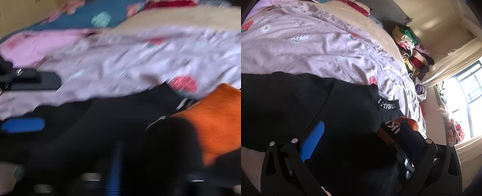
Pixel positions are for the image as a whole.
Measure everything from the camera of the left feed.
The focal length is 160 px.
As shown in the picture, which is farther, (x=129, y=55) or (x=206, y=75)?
(x=129, y=55)

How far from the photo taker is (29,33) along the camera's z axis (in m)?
0.72

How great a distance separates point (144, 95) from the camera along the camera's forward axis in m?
0.25

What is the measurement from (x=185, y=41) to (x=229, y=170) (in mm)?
417

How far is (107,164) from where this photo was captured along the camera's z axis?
9.3 centimetres

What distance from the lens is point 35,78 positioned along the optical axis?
116mm

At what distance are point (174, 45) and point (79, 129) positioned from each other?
35.9 centimetres

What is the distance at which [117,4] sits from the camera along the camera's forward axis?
977 millimetres

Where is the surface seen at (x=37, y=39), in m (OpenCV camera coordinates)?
(-0.428, -0.295, 0.715)

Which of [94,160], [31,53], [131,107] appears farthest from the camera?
[31,53]

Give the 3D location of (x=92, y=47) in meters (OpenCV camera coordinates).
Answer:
(-0.101, -0.176, 0.550)

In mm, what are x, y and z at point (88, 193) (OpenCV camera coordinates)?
(-16, 44, 66)

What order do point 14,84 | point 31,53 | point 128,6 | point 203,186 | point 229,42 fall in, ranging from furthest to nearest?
point 128,6
point 31,53
point 229,42
point 14,84
point 203,186

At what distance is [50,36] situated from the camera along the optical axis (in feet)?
2.49

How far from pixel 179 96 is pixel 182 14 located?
3.181ft

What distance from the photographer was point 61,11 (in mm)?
909

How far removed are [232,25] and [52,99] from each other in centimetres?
83.1

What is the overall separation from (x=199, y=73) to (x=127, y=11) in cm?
95.4

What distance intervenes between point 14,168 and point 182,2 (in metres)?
1.61

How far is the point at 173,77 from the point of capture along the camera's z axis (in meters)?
0.30

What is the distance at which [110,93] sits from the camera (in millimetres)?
316

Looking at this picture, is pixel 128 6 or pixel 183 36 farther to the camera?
pixel 128 6

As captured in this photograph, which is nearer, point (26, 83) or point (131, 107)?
point (26, 83)
